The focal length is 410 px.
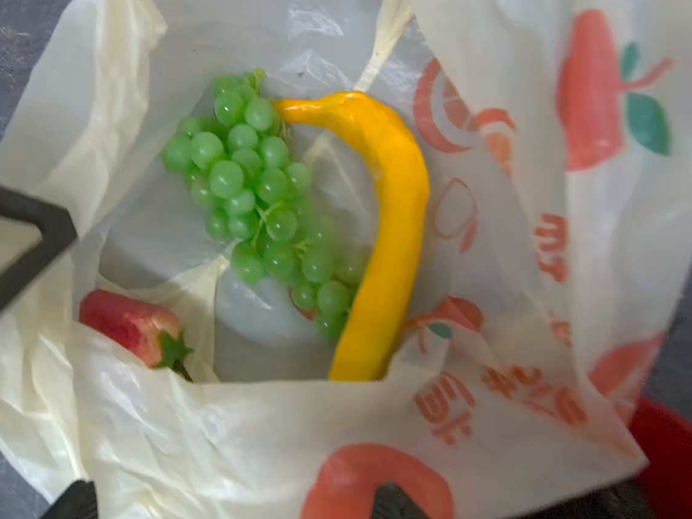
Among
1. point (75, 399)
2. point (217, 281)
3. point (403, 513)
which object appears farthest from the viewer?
point (217, 281)

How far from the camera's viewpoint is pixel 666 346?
0.268 m

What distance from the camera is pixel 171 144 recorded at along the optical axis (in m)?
0.245

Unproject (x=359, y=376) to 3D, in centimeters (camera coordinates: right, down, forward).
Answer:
(0.4, 5.3, 20.6)

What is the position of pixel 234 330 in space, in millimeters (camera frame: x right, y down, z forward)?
(-72, 43, 252)

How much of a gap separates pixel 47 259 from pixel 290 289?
14.8 cm

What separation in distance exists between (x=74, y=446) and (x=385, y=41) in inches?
11.69

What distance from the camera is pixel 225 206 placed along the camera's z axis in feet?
0.780

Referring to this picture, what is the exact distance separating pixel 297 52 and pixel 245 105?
7.3cm

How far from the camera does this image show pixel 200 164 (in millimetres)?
233

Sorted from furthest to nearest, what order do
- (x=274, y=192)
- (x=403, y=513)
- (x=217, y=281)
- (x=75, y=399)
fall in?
(x=217, y=281) → (x=274, y=192) → (x=75, y=399) → (x=403, y=513)

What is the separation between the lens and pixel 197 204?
27.0cm

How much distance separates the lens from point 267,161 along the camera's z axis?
0.241m

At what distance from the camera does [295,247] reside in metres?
0.242

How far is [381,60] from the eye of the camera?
30.0 cm

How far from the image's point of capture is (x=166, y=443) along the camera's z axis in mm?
153

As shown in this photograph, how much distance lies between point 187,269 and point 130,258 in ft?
0.142

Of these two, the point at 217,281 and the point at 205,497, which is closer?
the point at 205,497

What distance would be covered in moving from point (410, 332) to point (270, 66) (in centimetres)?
20.2

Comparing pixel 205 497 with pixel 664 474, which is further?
pixel 664 474

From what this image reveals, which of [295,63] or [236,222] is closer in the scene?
[236,222]

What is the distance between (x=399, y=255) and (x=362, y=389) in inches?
3.05

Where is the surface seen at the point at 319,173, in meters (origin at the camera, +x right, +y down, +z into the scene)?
(-0.021, -0.053, 0.280)
